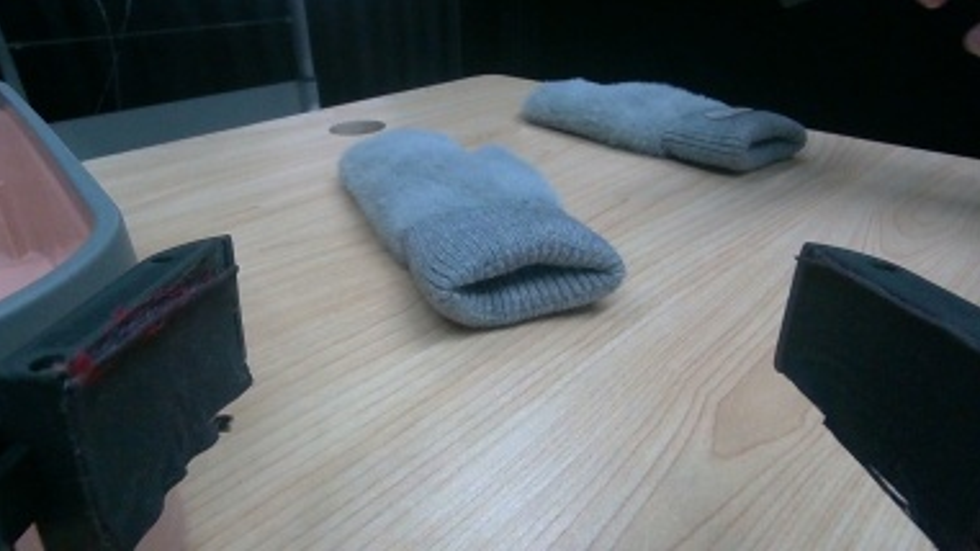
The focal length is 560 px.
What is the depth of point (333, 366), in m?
0.20
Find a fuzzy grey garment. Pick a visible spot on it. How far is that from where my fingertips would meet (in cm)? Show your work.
Where the fingertips would meet: at (508, 274), depth ~ 11.2 cm
Fuzzy grey garment: at (649, 119), depth ~ 39.8 cm
Ahead = object depth - fingertip depth = 39.8 - 11.2 = 28.6 cm
Right of the fingertips ~ 12.8 cm
Down from the fingertips ~ -9.3 cm
Distance = sqrt(ahead**2 + right**2 + down**2) = sqrt(28.6**2 + 12.8**2 + (-9.3)**2) = 32.7 cm
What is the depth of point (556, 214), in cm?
23.4
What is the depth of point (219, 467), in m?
0.17
